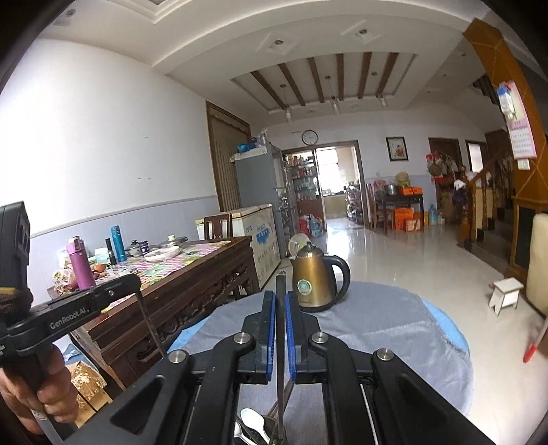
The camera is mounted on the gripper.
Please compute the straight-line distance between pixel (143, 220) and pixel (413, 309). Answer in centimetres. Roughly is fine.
192 centimetres.

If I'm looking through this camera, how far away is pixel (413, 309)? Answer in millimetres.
560 millimetres.

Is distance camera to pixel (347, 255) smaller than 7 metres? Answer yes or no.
Yes.

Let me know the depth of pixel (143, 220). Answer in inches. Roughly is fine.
61 inches.

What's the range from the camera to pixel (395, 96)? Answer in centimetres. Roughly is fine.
292 centimetres.

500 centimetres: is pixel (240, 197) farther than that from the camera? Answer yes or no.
No.

